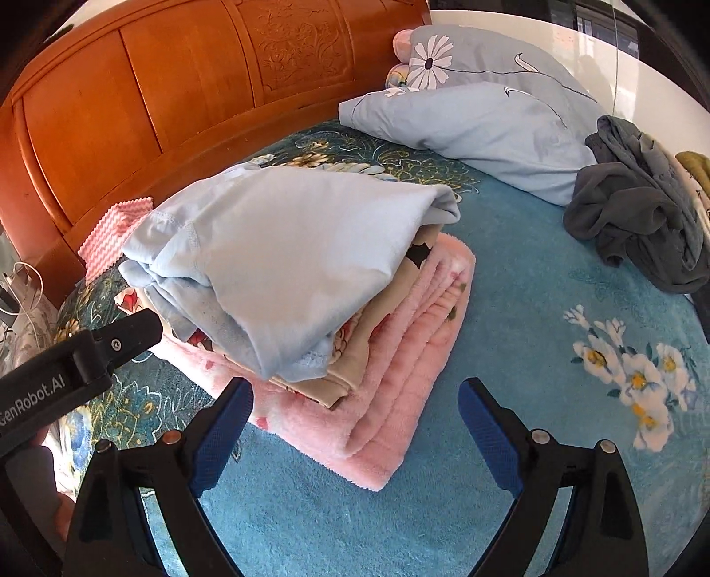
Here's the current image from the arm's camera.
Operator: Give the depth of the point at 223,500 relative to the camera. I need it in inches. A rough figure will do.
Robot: The depth is 6in.
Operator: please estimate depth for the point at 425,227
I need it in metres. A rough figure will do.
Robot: It's 0.16m away.
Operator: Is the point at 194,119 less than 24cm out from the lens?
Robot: No
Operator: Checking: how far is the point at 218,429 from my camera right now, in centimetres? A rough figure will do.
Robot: Looks like 7cm.
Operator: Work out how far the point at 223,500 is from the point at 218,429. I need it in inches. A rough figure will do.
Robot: About 5in apart.
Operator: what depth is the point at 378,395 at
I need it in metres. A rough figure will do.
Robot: The depth is 0.14m.
